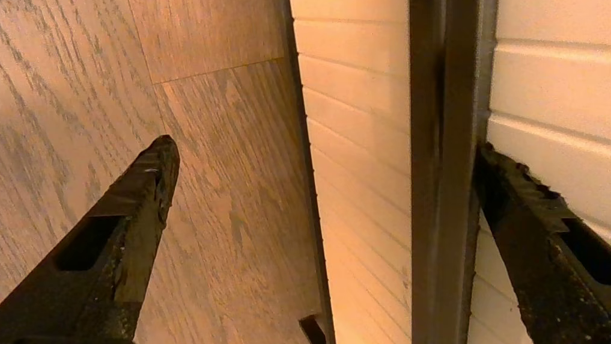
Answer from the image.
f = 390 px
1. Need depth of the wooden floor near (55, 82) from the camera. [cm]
28.9
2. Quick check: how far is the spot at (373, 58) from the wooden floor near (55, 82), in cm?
25.1
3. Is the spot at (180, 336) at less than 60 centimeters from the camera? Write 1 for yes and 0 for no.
1
